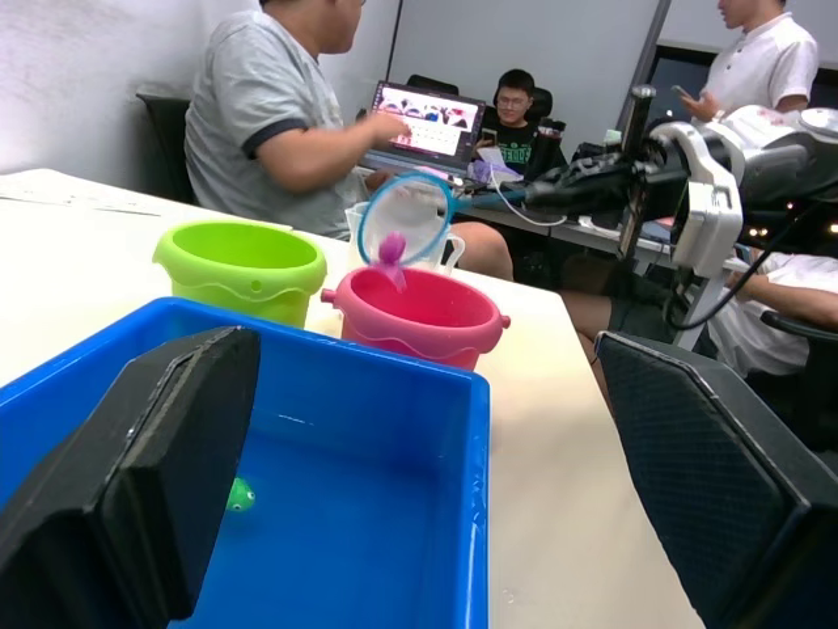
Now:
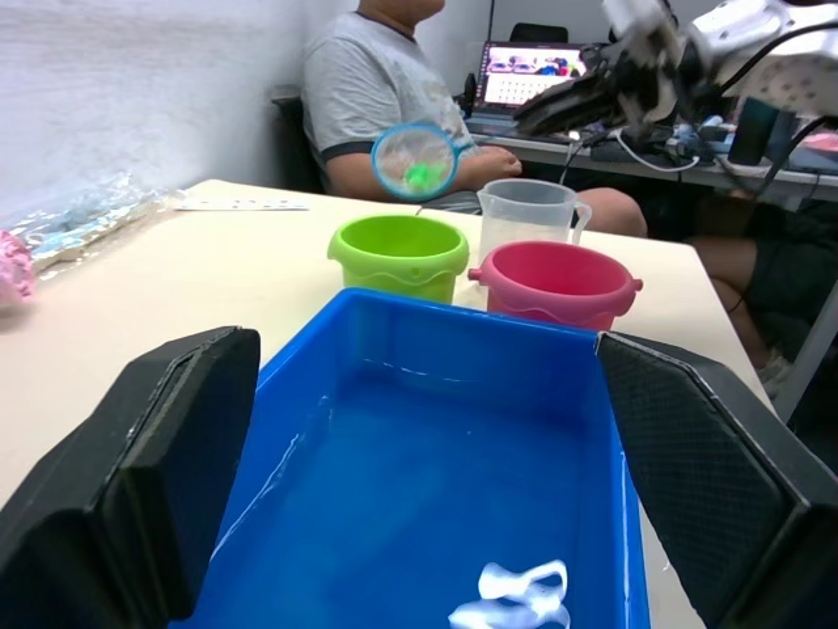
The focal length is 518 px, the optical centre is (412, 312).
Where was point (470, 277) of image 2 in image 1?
[323, 298]
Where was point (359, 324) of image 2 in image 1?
hidden
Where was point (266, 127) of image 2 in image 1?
[125, 123]
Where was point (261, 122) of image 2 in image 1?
[119, 116]
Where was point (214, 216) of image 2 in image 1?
[36, 209]
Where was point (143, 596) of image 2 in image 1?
on the gripper
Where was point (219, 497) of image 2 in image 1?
on the gripper
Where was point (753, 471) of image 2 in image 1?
on the gripper
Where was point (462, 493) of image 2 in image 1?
[283, 558]
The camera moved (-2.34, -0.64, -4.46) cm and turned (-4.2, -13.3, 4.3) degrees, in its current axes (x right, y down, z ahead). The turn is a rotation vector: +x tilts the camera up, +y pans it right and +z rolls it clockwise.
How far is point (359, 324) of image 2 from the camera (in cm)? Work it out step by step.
In image 1: hidden, so can't triangulate
Estimated depth ≈ 36.4 cm
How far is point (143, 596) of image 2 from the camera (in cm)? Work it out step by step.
In image 1: it moves with the camera, so can't triangulate
Estimated depth ≈ 5.9 cm
